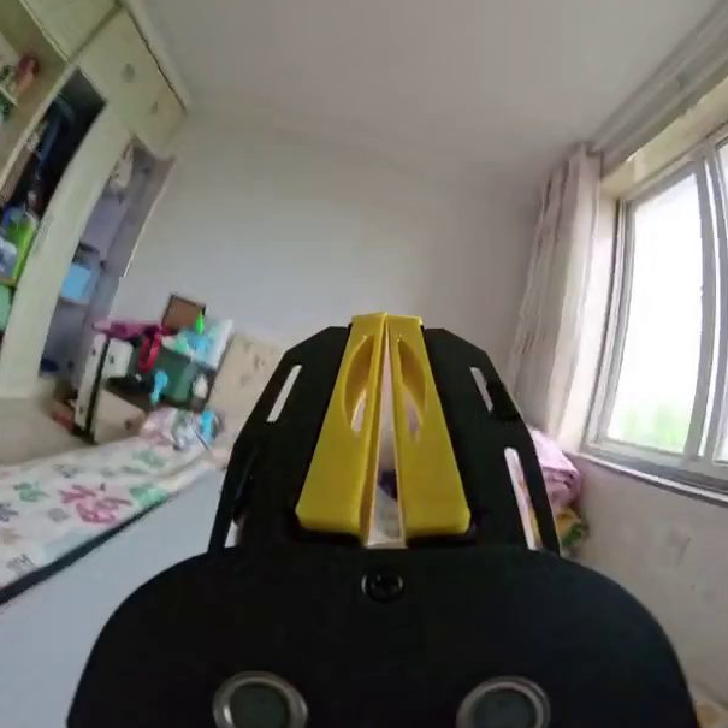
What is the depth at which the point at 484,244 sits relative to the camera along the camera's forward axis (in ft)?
9.72

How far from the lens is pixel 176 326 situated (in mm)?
2790

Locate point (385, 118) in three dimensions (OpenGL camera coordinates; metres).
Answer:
(0.164, 2.100, -2.448)

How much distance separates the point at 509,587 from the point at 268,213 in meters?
3.32

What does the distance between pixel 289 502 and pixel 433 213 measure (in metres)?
3.30

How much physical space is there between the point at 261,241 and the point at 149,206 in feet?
4.33

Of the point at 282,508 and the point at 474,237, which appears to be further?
the point at 474,237

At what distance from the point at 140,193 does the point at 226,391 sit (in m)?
2.28

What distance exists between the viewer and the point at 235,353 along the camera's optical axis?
9.343 ft

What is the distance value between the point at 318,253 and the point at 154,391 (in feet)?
5.94

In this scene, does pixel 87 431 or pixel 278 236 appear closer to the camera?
pixel 87 431

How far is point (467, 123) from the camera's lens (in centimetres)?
220.3

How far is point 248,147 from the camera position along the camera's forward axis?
2.89 metres

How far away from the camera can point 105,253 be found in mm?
2848

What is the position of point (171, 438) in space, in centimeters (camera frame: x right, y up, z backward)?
(-123.9, -50.2, -199.8)

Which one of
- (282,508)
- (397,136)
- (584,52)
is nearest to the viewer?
(282,508)

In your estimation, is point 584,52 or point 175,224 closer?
point 584,52

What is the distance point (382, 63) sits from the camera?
72.91 inches

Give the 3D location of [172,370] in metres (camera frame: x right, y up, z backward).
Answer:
(-1.512, -0.076, -2.473)

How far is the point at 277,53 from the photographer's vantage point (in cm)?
193.7

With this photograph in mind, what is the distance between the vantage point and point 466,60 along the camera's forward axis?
1.61m

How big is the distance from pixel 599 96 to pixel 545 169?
0.94m

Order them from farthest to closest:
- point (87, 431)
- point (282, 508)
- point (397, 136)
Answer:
point (397, 136) → point (87, 431) → point (282, 508)
